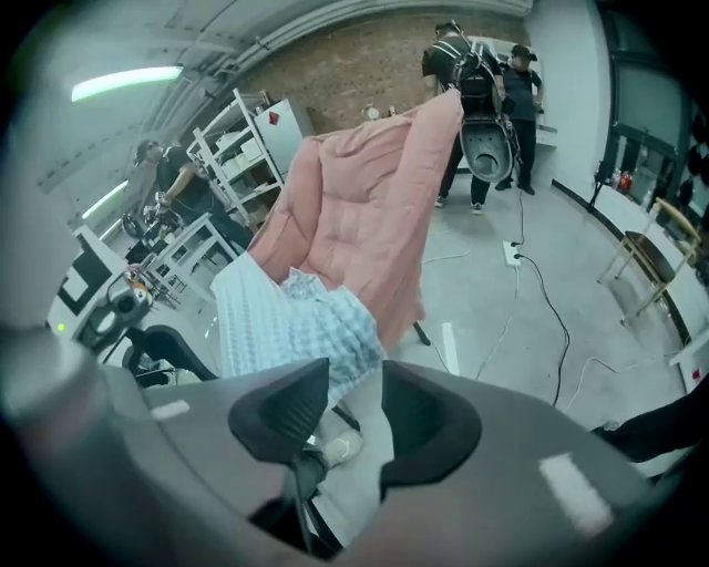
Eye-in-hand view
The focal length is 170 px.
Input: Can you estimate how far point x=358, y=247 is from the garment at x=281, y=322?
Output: 12.1 inches
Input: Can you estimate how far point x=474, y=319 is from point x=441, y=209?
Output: 47.0 inches
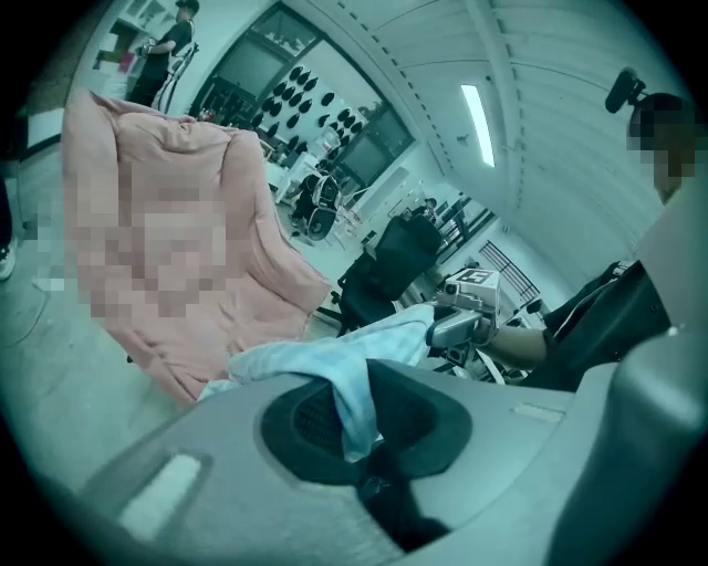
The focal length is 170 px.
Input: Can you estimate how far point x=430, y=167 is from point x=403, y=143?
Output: 33.2 inches
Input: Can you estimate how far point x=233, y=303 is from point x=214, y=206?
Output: 13.7 inches
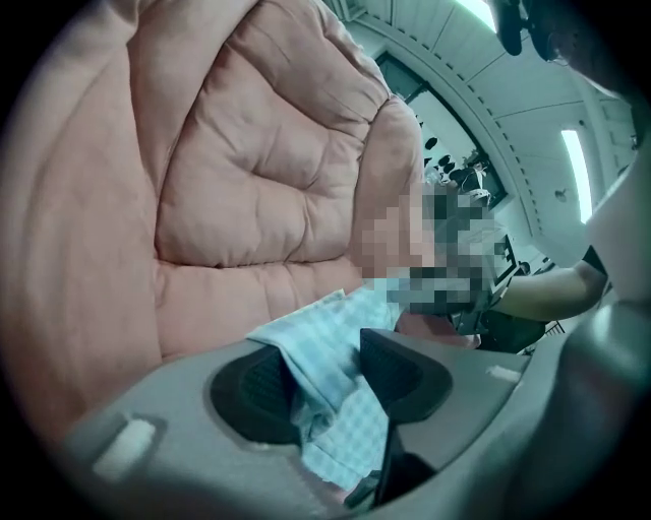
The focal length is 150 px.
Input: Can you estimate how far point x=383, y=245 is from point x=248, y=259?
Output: 10.7 inches
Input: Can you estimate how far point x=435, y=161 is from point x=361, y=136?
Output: 120.0 inches
